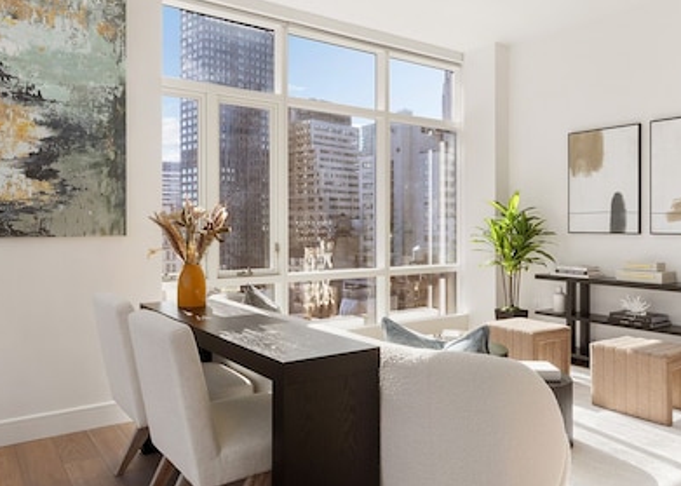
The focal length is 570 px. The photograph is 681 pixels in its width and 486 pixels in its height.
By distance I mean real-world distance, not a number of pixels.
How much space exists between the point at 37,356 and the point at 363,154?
130 inches

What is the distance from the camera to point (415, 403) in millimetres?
1882

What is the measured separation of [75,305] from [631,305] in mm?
4075

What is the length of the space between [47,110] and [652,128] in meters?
4.46

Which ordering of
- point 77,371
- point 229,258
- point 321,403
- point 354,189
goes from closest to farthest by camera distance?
point 321,403 < point 77,371 < point 229,258 < point 354,189

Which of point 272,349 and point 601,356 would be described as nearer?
point 272,349

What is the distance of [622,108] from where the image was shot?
16.2 ft

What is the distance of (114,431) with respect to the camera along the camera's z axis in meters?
3.26

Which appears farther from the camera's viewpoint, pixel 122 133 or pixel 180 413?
pixel 122 133

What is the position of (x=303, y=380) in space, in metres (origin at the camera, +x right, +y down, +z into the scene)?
(-0.11, 0.41, 1.75)

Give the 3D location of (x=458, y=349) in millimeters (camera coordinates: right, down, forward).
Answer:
(450, 405, 2252)

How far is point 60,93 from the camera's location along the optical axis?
3.09 meters

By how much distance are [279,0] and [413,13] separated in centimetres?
117

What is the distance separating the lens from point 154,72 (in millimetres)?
3466

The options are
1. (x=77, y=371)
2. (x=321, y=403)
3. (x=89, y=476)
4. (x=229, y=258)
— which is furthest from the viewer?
(x=229, y=258)

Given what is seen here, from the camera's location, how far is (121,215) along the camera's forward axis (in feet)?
10.9

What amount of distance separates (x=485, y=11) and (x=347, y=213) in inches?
82.9

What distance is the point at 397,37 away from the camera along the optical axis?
17.9ft

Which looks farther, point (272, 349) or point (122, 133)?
point (122, 133)

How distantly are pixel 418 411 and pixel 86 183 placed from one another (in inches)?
91.7

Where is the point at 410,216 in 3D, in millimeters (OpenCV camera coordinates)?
(686, -270, 5775)

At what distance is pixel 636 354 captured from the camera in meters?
3.56

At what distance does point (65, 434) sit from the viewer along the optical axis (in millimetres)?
3190
